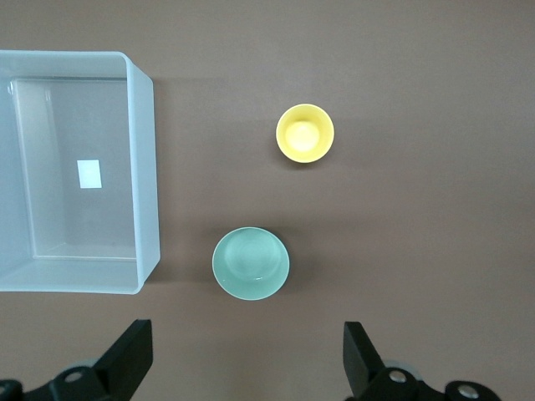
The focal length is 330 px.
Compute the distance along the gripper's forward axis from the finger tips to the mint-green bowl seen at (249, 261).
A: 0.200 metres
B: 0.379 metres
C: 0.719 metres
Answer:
B: 0.379 metres
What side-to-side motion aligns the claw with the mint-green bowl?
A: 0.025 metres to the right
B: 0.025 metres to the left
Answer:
B: 0.025 metres to the left
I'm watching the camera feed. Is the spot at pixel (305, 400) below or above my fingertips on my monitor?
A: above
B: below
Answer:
B: below
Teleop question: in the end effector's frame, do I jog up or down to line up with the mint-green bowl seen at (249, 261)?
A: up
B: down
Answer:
B: down
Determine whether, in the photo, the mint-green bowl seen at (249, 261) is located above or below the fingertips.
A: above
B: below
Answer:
A: above
